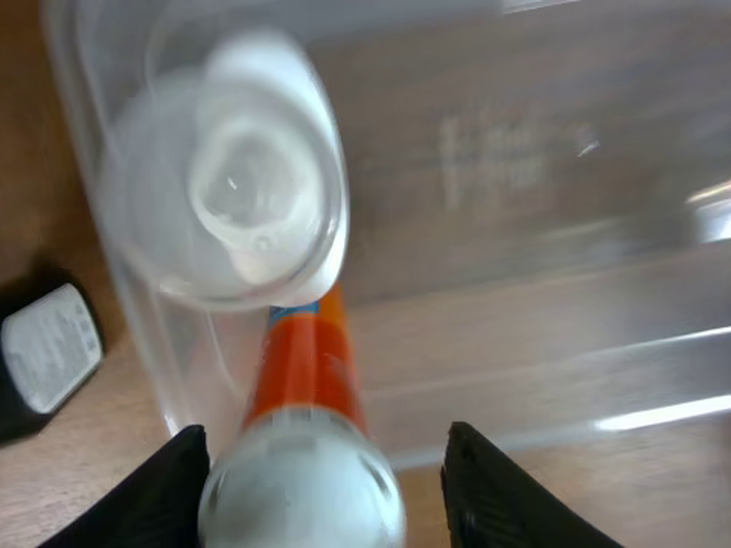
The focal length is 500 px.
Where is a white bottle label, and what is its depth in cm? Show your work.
Position in the image: (51, 337)
Edge pixels: (29, 305), (73, 387)
Size in the image = sqrt((73 - 29)**2 + (387 - 305)**2) = 93 px
Actual size ~ 3.5 cm
Depth = focal length * actual size / size in the image = 500 * 3.5 / 93 = 18.8 cm
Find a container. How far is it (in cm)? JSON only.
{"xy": [579, 276], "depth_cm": 22.1}
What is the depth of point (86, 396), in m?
0.228
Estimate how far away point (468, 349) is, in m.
0.228
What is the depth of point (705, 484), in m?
0.250
